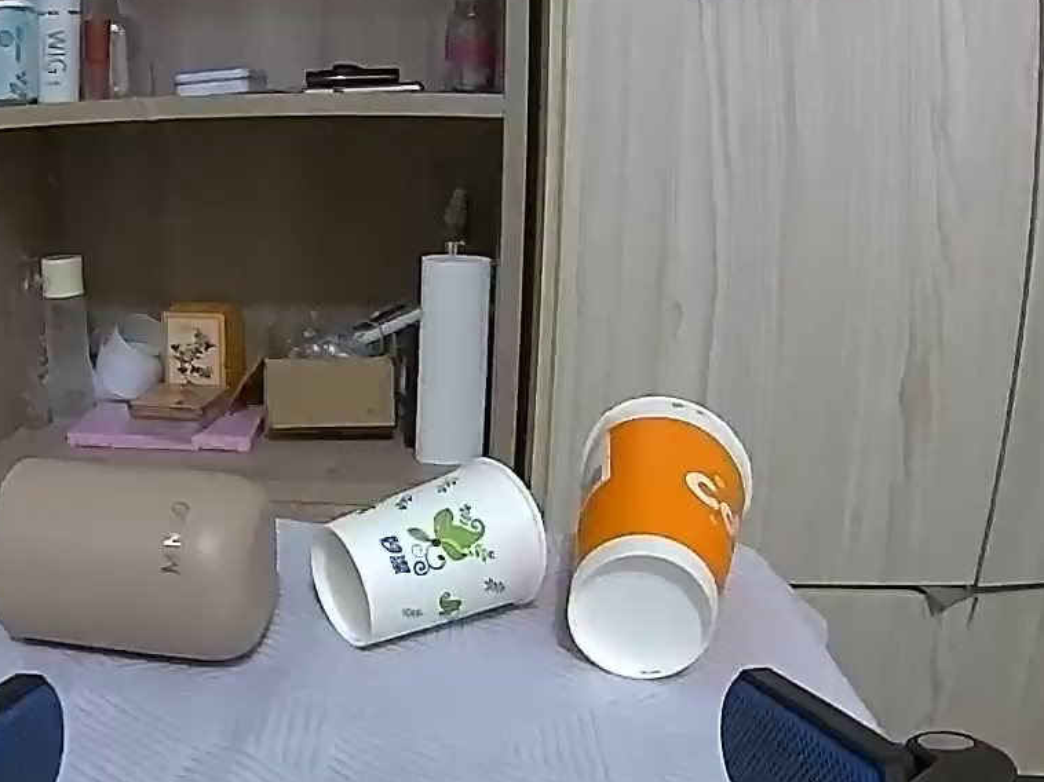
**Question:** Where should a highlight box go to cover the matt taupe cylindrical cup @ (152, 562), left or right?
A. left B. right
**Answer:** A

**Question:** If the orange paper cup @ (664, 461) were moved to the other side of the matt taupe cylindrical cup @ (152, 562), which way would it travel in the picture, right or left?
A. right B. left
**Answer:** B

